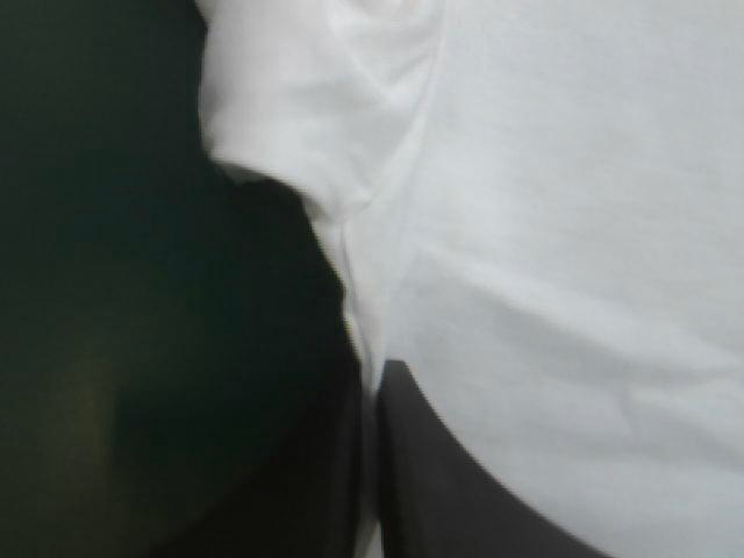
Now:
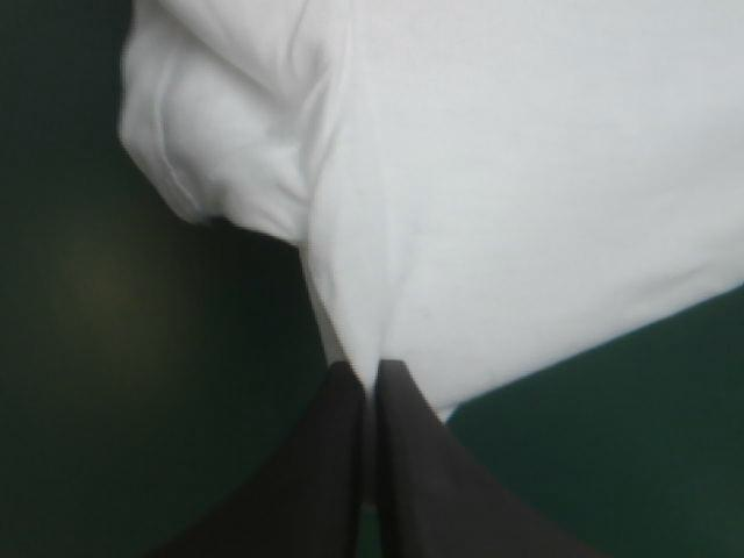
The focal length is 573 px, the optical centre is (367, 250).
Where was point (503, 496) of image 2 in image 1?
on the gripper
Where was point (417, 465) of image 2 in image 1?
on the gripper
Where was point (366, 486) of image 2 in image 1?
on the gripper
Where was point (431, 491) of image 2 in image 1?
on the gripper
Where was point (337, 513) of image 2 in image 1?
on the gripper
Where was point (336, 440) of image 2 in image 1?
on the gripper
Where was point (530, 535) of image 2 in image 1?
on the gripper
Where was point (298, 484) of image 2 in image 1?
on the gripper
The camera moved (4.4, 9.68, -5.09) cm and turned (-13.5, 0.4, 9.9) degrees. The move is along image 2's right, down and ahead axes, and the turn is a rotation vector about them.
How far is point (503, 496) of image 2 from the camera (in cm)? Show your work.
Same point in image 1: it moves with the camera, so can't triangulate
Depth by eye ≈ 7.1 cm
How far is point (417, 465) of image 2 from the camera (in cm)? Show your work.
Same point in image 1: it moves with the camera, so can't triangulate
Depth by eye ≈ 7.8 cm
